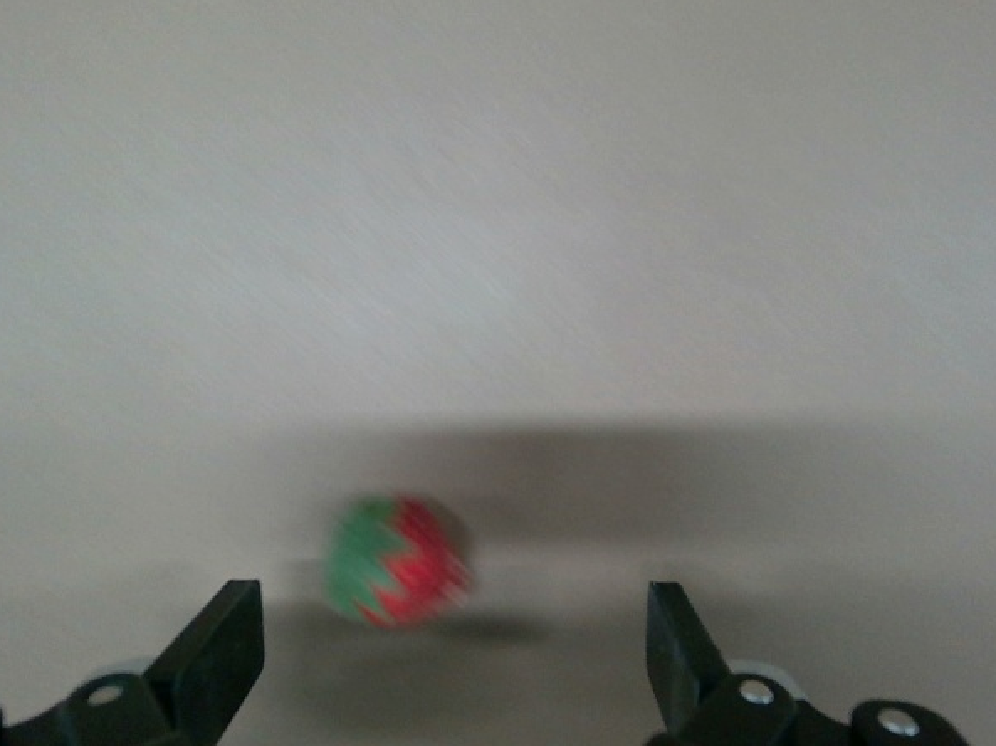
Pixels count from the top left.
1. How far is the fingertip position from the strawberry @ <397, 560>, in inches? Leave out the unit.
0.7
